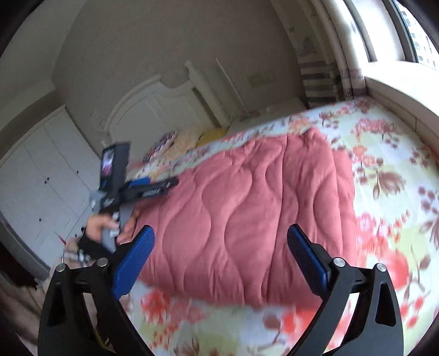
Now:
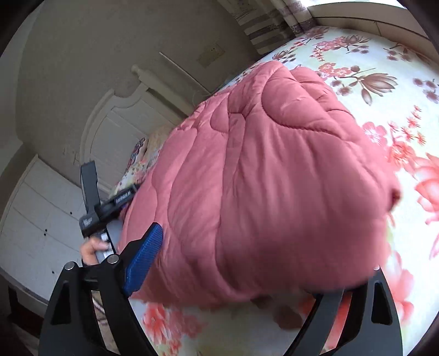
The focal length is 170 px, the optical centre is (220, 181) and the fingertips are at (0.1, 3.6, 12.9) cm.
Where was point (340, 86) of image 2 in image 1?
[361, 175]
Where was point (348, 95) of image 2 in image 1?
[363, 186]
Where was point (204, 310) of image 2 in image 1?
[209, 304]
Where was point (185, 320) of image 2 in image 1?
[189, 309]
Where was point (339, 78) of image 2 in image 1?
[364, 166]
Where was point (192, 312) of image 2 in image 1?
[198, 304]
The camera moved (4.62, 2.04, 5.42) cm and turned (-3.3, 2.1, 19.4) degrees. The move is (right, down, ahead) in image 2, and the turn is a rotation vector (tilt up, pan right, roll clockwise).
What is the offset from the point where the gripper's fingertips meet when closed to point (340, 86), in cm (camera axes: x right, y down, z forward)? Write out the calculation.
Match in image 1: (361, 175)
Lens distortion: too large to triangulate
Depth ≈ 13.2 cm
Right of the camera ≈ 13.5 cm
Down from the camera ≈ -10.7 cm
Offset = (right, down, depth) − fingertips = (13.5, -10.7, 13.2) − (0.1, 3.6, 12.9) = (13.4, -14.3, 0.3) cm
Between the fingers? no
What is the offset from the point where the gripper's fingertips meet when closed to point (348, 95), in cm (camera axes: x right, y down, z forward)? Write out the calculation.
Match in image 1: (363, 186)
Lens distortion: too large to triangulate
Depth ≈ 11.9 cm
Right of the camera ≈ 13.1 cm
Down from the camera ≈ -8.8 cm
Offset = (right, down, depth) − fingertips = (13.1, -8.8, 11.9) − (0.1, 3.6, 12.9) = (13.0, -12.4, -1.0) cm
Between the fingers? no
